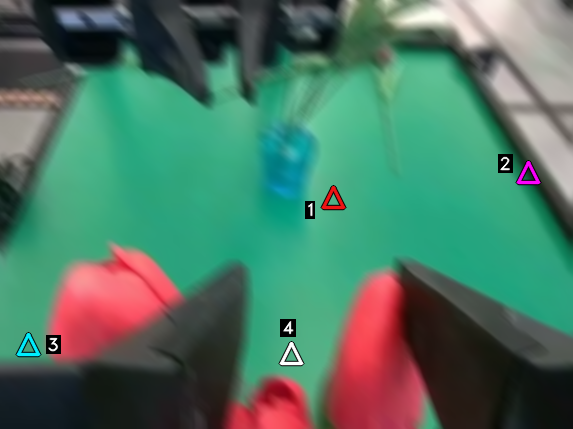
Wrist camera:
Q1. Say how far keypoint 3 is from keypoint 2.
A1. ~69.8 centimetres

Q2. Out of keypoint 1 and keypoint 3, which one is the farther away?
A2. keypoint 1

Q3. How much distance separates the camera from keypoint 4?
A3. ~40.6 centimetres

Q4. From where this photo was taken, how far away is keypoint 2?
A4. ~59.1 centimetres

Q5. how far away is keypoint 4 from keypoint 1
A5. ~22.5 centimetres

